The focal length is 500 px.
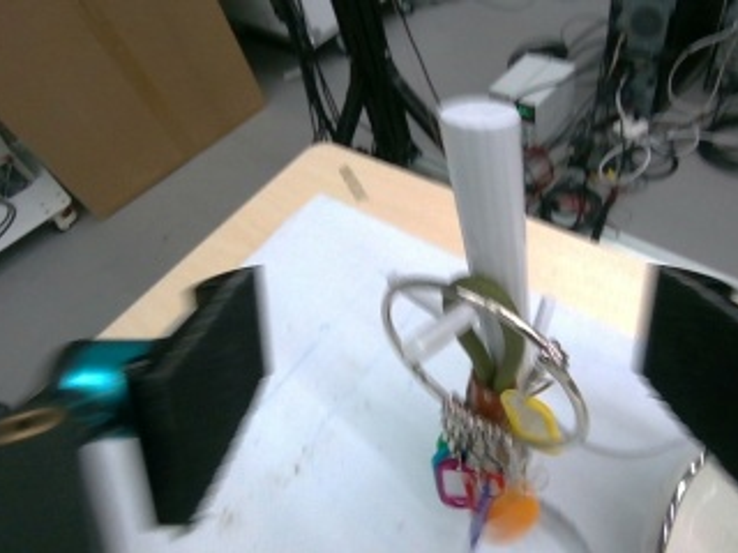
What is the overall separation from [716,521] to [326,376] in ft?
0.862

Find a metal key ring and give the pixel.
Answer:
(524,330)

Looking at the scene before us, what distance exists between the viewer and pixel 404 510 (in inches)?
12.53

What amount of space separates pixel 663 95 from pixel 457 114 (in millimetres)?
1546

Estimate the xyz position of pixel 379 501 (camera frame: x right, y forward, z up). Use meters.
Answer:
(0.007, 0.327, -0.147)

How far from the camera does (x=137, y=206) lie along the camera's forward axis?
70.42 inches

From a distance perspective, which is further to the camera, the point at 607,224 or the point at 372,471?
the point at 607,224

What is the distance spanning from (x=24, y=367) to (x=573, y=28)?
2.096m

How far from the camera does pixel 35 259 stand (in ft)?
5.744

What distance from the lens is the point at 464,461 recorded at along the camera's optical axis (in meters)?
0.252

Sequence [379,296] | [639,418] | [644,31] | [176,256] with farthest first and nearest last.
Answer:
[176,256]
[644,31]
[379,296]
[639,418]

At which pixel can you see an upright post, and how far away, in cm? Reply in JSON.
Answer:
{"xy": [483, 197], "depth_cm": 13.8}

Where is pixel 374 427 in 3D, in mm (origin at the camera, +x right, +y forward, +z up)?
(5, 358, -108)

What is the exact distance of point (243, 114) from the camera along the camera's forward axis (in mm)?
1975

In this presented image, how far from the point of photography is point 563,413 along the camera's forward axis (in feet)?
1.066

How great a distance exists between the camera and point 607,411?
318 mm

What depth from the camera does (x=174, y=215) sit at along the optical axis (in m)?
1.708

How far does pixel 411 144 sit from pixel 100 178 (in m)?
1.041

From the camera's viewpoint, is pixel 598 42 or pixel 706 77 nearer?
pixel 706 77
